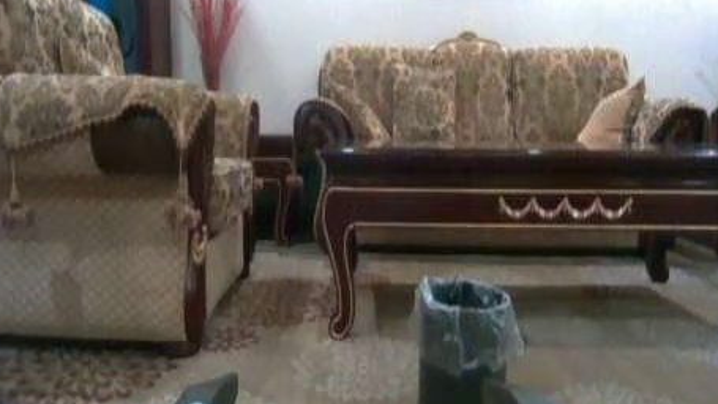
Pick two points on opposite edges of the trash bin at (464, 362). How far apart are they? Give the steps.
Physical size ≈ 19.8 cm
Edges: (420, 362), (507, 362)
Apparent size = 507 - 420 = 87 px
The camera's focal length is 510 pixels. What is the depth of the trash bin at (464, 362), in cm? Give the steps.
Depth = focal length * physical size / apparent size = 510 * 19.8 / 87 = 116.1 cm
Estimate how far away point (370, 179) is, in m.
1.753
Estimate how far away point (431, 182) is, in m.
1.743
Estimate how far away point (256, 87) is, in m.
3.745
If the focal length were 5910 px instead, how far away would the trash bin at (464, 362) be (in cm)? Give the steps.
Depth = focal length * physical size / apparent size = 5910 * 19.8 / 87 = 1345.0 cm
